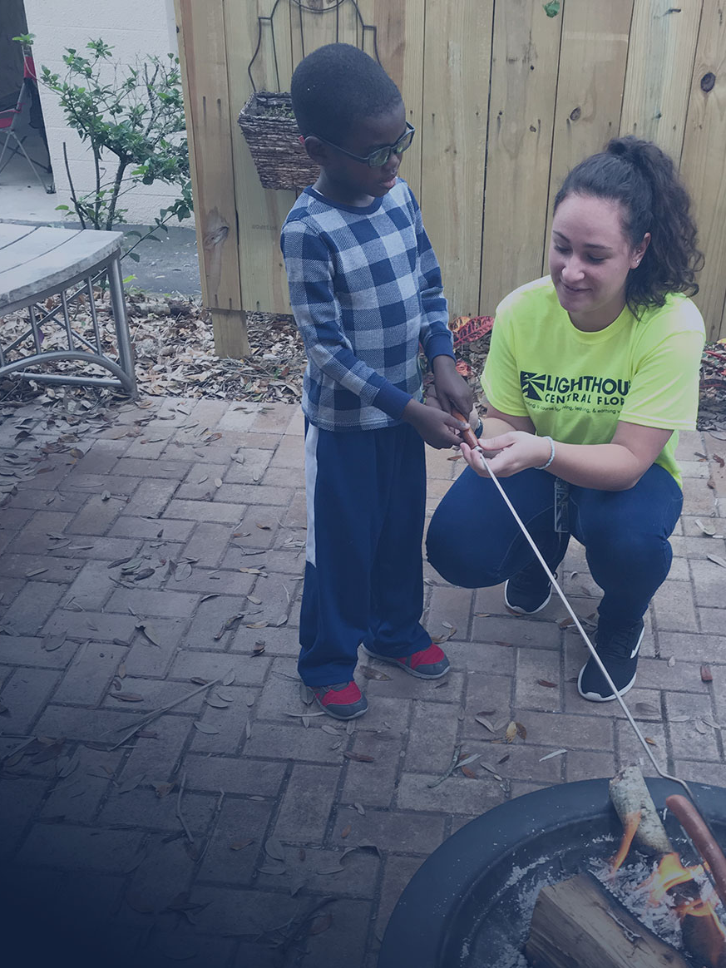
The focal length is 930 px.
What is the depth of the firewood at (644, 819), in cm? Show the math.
Edge pixels: (636, 766), (648, 851)
True size ≈ 16.3 cm
Apparent size = √((648 − 636)² + (851 − 766)²) = 86 px
Distance from the camera = focal length × true size / apparent size = 930 × 16.3 / 86 = 176.3 cm
